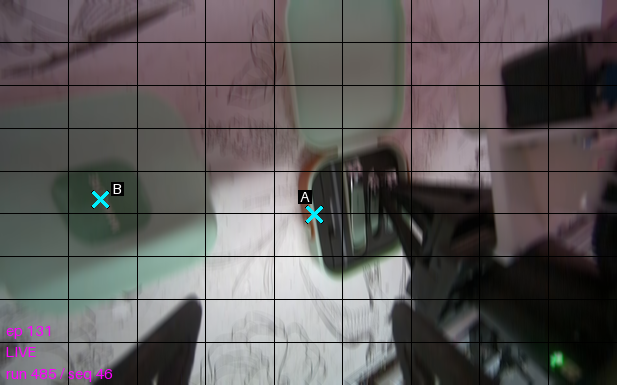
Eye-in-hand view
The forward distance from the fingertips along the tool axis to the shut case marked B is 43 millimetres.
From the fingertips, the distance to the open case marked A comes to 96 millimetres.
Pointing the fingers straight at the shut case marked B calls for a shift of 110 millimetres left and 29 millimetres up.
